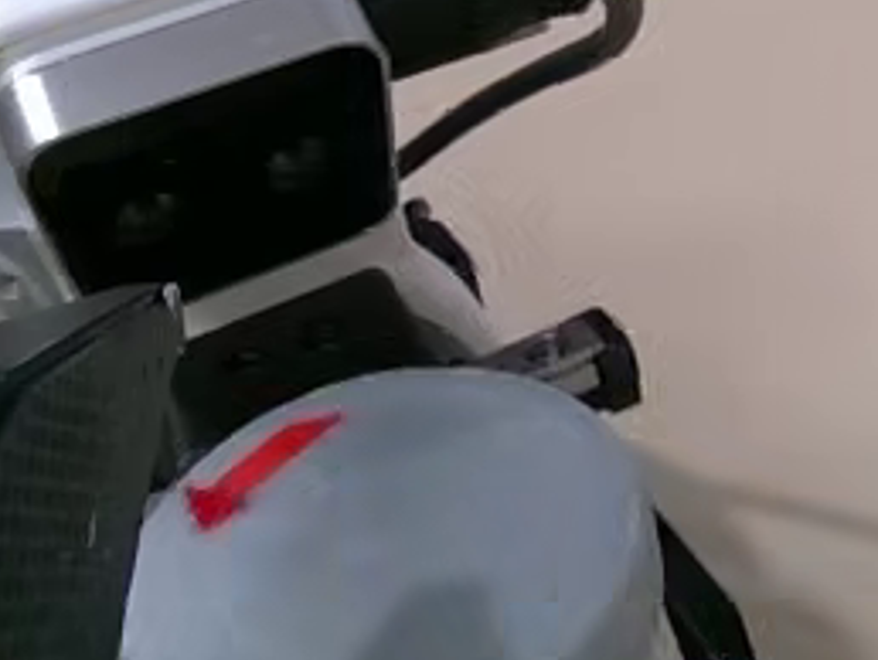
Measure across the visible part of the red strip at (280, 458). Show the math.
Actual span ≈ 1.7 cm
Endpoints: (193, 513), (343, 419)
Apparent span = √((343 − 193)² + (513 − 419)²) = 177 px
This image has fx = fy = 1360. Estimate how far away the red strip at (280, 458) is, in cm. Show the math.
Depth = focal length × actual span / apparent span = 1360 × 1.7 / 177 = 13.1 cm
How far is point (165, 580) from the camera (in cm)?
12.7
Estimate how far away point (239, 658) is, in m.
0.118
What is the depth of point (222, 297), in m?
0.181
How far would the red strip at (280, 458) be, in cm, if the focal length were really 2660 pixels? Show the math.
Depth = focal length × actual span / apparent span = 2660 × 1.7 / 177 = 25.5 cm
